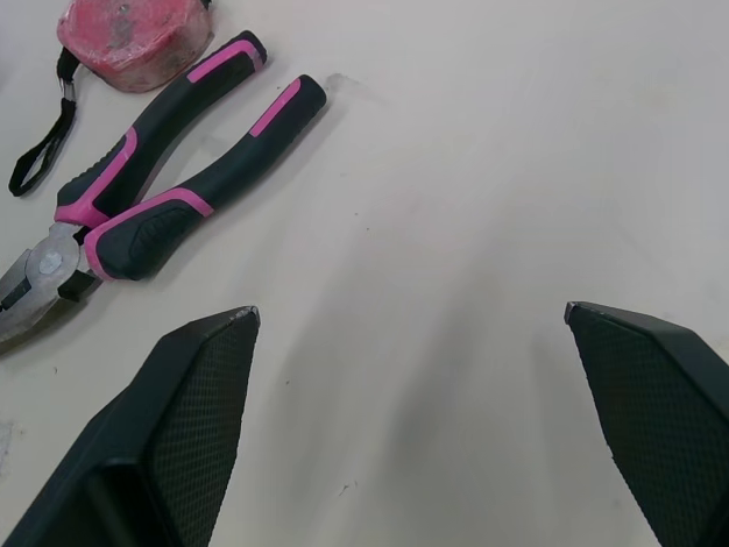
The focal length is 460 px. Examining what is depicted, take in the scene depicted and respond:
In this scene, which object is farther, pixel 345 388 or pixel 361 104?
pixel 361 104

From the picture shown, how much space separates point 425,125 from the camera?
16.9 cm

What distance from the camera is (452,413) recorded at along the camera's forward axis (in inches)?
5.26

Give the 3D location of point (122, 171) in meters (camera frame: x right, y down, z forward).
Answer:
(-0.091, -0.038, 0.171)

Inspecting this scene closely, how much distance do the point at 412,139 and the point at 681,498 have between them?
0.14m

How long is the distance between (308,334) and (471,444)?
6.1cm

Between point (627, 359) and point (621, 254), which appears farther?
point (621, 254)

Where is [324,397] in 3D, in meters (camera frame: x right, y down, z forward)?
(-0.013, 0.039, 0.142)

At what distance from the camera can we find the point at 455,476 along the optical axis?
128mm

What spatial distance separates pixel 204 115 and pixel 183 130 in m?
0.01

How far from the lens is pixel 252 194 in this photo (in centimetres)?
17.2

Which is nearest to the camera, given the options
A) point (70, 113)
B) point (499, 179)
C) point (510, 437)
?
point (510, 437)

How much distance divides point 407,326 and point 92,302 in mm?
119

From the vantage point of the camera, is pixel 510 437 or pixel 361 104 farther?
pixel 361 104

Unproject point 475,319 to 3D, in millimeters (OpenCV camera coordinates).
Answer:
(35, 14, 141)

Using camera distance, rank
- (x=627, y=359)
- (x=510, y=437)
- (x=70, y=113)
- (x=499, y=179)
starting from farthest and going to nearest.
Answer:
(x=70, y=113)
(x=499, y=179)
(x=510, y=437)
(x=627, y=359)

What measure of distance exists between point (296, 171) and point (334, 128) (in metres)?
0.02

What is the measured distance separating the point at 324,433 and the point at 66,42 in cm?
19.8

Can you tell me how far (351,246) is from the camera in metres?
0.16

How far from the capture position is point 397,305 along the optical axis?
14.8 cm

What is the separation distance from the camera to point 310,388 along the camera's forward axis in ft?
0.47

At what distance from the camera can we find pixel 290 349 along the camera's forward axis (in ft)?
0.49

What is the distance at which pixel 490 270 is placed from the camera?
0.478 feet
